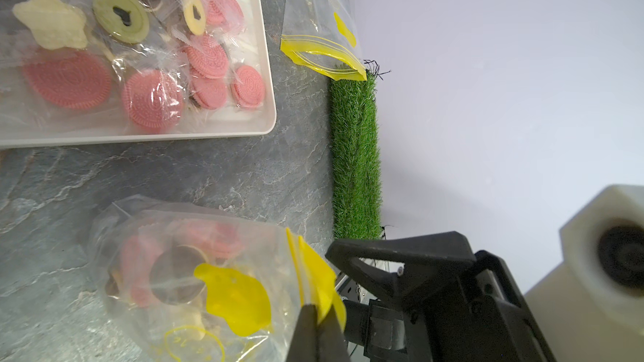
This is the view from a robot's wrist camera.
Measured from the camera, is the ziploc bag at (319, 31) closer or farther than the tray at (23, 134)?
Farther
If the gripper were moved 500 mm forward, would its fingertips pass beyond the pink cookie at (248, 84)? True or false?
True
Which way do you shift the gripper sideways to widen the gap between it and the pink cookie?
Right
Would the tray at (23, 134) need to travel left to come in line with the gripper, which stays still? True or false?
False
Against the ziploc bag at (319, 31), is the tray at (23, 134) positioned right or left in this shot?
Left
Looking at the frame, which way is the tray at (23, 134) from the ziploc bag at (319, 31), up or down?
Down
